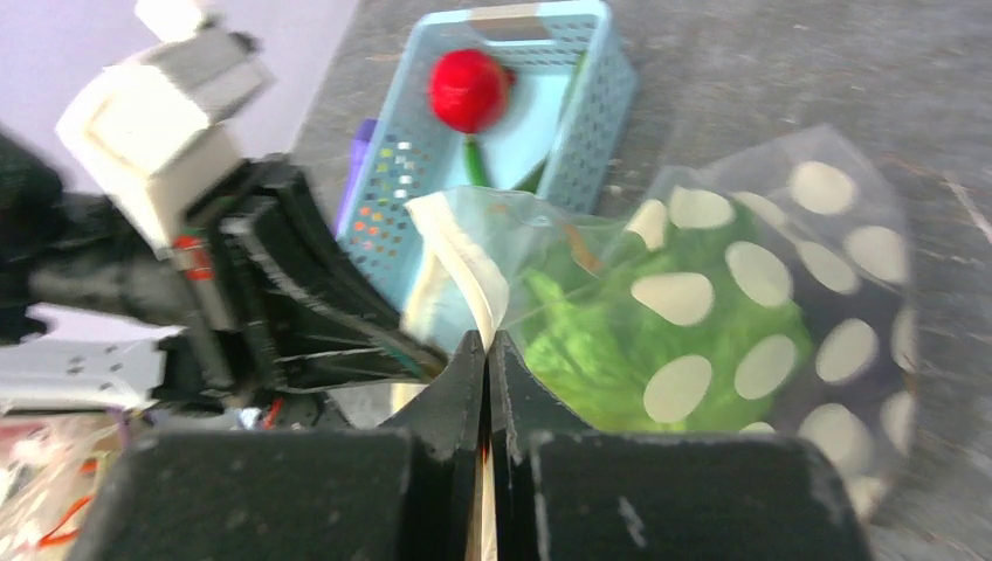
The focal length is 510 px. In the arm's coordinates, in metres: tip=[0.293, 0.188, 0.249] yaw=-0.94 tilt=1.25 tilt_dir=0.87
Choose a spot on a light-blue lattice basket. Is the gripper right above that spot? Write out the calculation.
Light-blue lattice basket: at (535, 35)
Where the gripper would land: (698, 388)
Gap right in the image ~ -0.081 m
Gap up in the image ~ 0.281 m
Image right, in the arm's axes = (cos(yaw), sin(yaw)) = (cos(-0.94), sin(-0.94)) = (0.590, -0.808)
Image up, in the arm's axes = (-sin(yaw), cos(yaw)) = (0.808, 0.590)
Move = gap right * image right + gap up * image up = -0.081 * (0.590, -0.808) + 0.281 * (0.808, 0.590) = (0.179, 0.231) m
Target = tip + move = (0.293, 0.188) + (0.179, 0.231) = (0.472, 0.419) m
Distance to move = sqrt(0.179**2 + 0.231**2) = 0.292 m
Lined up (within 0.02 m)? 0.292 >= 0.02, so no
